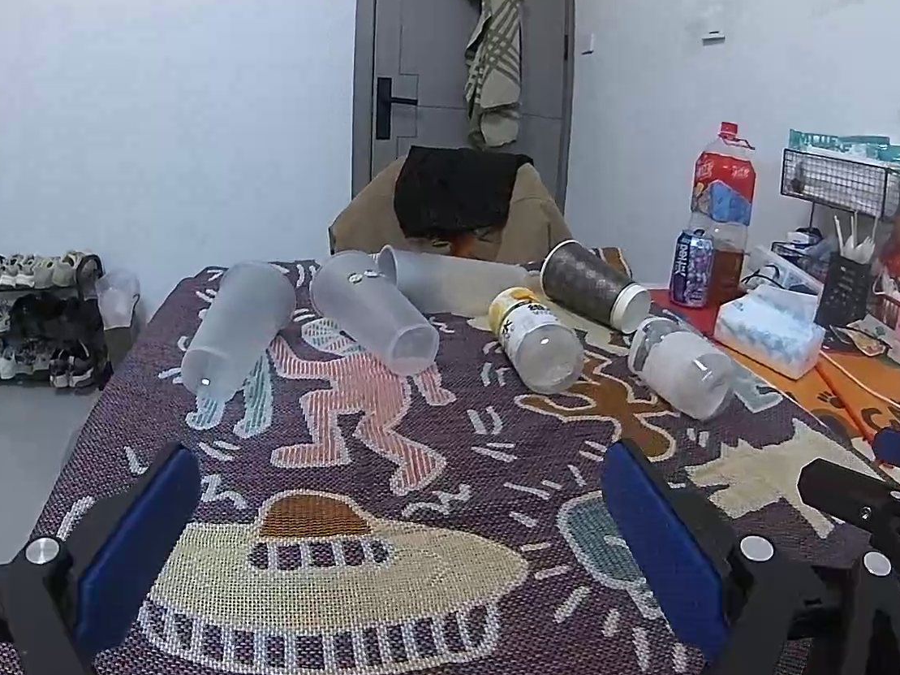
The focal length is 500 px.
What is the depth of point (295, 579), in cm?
24.6
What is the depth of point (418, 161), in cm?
123.4
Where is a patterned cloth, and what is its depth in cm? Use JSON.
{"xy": [399, 621], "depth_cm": 22.4}
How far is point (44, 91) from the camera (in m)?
1.497
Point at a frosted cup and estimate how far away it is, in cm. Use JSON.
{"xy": [363, 302], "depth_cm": 50.5}
